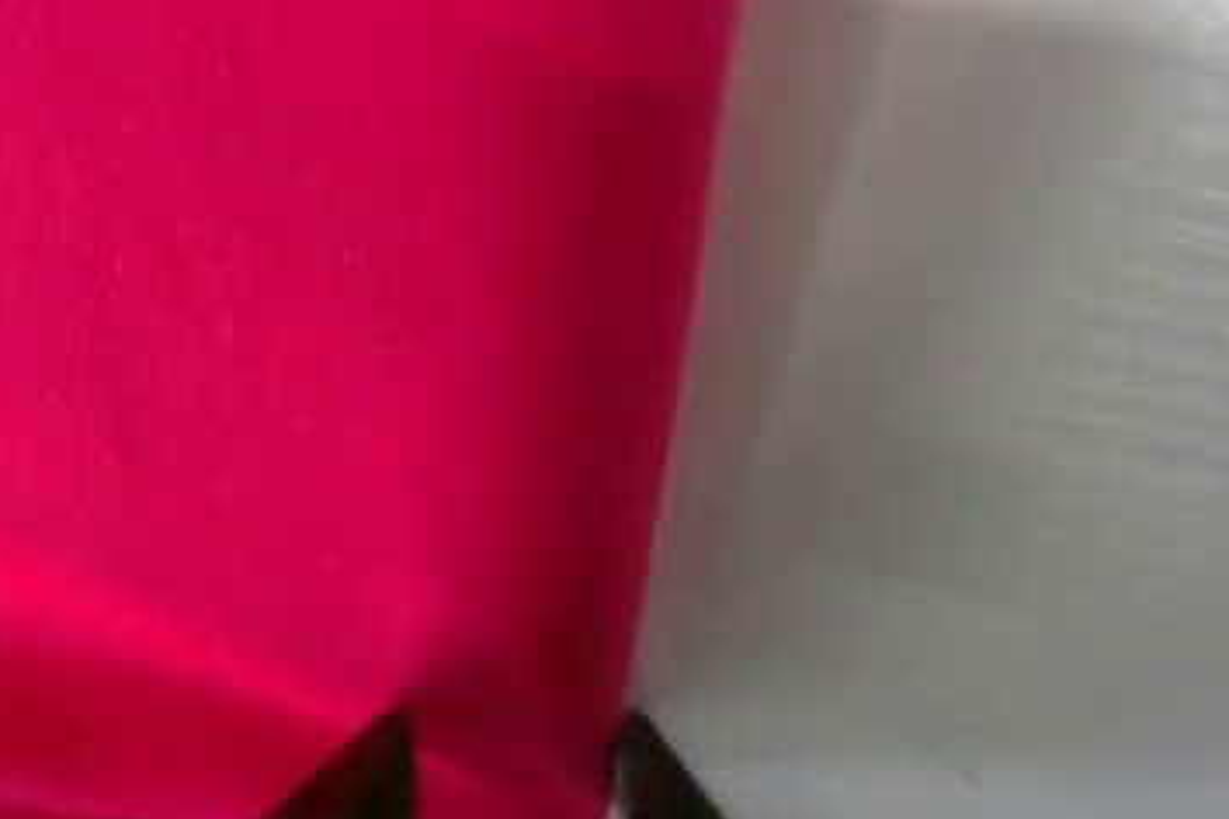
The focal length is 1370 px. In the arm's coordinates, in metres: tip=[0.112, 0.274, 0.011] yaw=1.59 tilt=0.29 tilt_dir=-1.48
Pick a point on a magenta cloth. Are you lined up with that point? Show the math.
Magenta cloth: at (64, 227)
Where the gripper would land: (515, 740)
Error right in the image ≈ -0.035 m
Error up in the image ≈ 0.063 m
Image right, in the arm's axes = (cos(yaw), sin(yaw)) = (cos(1.59), sin(1.59)) = (-0.019, 1.000)
Image up, in the arm's axes = (-sin(yaw), cos(yaw)) = (-1.000, -0.019)
Move = error right × image right + error up × image up = -0.035 × (-0.019, 1.000) + 0.063 × (-1.000, -0.019) = (-0.062, -0.036) m
New position = tip + move = (0.112, 0.274) + (-0.062, -0.036) = (0.050, 0.238) m
Distance to move = √((-0.062)² + (-0.036)²) = 0.072 m
Lined up (within 0.02 m)? 0.072 ≥ 0.02, so no
